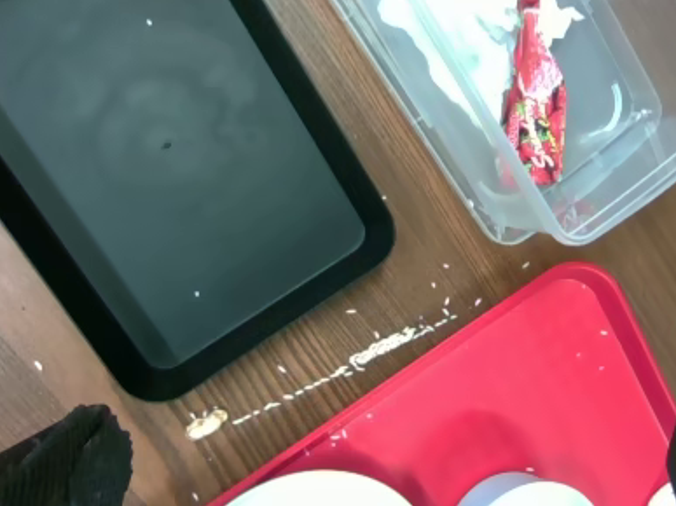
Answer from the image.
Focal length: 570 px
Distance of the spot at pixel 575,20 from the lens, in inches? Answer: 16.3 inches, roughly.
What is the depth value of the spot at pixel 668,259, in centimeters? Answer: It's 44.9 centimeters away.
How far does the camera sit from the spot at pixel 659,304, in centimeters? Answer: The spot at pixel 659,304 sits about 44.9 centimeters away.
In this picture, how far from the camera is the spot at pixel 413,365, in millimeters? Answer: Its depth is about 404 millimeters.
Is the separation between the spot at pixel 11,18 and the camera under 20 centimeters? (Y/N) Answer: N
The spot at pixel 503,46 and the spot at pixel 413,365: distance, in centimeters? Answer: Around 23.6 centimeters.
